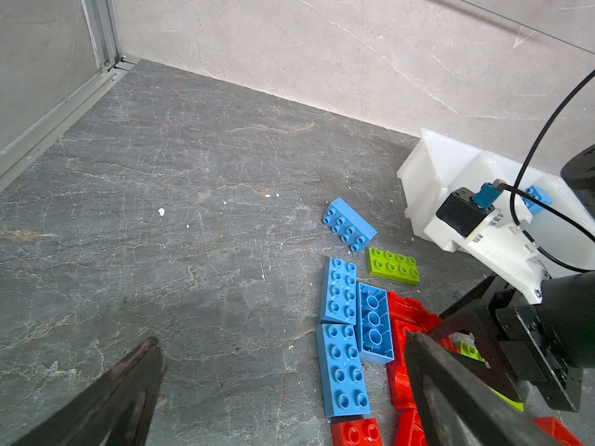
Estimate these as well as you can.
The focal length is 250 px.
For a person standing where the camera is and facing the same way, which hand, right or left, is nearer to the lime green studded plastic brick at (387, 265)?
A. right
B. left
A
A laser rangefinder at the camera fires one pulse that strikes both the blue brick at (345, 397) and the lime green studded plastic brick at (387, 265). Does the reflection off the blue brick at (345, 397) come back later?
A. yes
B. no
B
